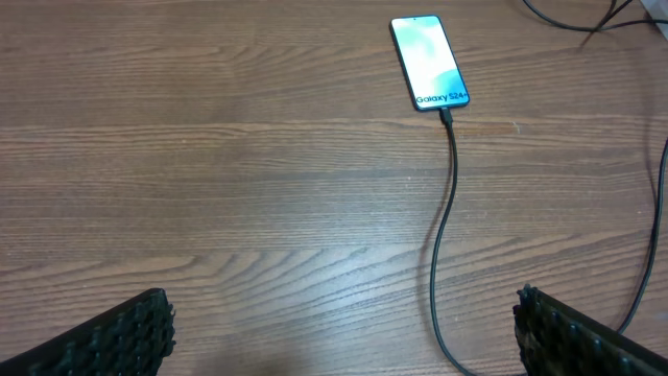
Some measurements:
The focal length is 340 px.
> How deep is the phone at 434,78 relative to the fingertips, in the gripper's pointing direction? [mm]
about 403 mm
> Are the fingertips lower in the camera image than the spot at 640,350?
no
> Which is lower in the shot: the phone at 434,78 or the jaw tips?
the jaw tips
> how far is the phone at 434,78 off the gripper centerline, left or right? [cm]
right by 13.4 cm
